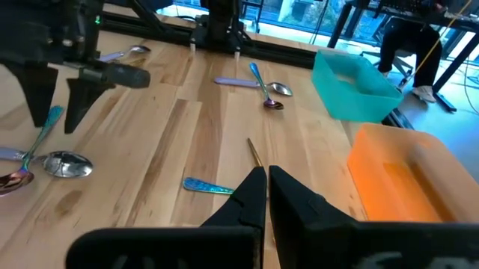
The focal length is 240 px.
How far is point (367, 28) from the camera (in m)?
3.25
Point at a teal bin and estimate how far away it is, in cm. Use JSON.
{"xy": [360, 96], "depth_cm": 43.5}
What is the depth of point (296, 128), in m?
0.43
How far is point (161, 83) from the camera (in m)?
0.46
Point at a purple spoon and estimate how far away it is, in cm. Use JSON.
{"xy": [273, 104], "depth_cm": 45.5}
